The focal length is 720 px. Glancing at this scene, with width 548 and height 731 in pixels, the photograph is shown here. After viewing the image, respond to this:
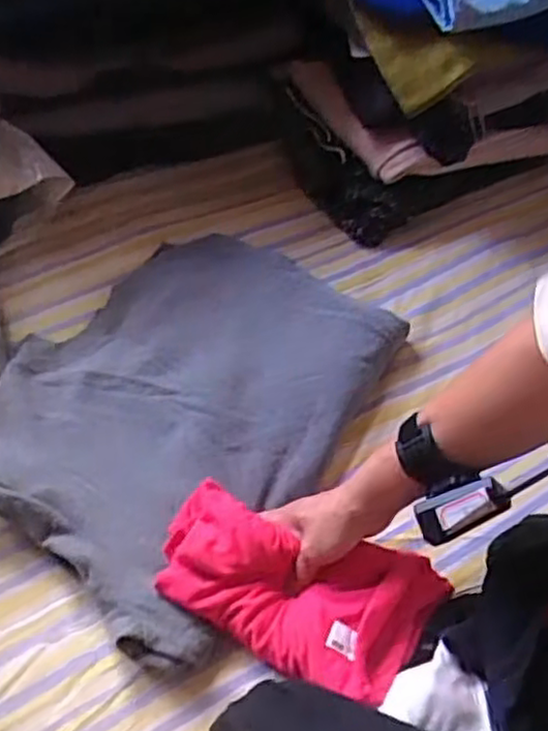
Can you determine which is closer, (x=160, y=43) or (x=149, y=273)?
(x=149, y=273)

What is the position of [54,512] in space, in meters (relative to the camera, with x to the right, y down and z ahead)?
(-0.197, 0.132, 0.668)

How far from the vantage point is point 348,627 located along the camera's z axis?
0.605 m

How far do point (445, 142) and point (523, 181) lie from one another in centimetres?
16.6

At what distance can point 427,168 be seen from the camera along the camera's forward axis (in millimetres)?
906

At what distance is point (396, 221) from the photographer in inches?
35.30

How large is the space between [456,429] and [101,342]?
0.415 metres

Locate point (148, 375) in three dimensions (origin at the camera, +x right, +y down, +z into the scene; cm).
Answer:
(-12.9, 1.0, 75.8)

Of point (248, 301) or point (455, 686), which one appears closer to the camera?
point (455, 686)

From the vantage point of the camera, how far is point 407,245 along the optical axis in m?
0.904

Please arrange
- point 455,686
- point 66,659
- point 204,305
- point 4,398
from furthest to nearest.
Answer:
point 204,305 → point 4,398 → point 66,659 → point 455,686

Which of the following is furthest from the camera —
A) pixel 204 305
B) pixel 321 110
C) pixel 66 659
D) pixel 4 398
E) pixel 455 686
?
pixel 321 110

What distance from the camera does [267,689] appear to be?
1.867 ft

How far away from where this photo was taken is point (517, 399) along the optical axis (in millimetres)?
511

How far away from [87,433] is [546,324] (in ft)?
1.554

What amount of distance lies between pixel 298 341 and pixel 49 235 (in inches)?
14.08

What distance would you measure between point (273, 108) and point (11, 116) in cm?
34.1

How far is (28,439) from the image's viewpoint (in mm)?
704

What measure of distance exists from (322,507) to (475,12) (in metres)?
0.566

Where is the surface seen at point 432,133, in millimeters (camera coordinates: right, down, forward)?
(195, -285, 868)

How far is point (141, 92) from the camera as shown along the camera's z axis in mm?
957

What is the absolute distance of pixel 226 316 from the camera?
812 millimetres

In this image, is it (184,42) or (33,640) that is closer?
(33,640)
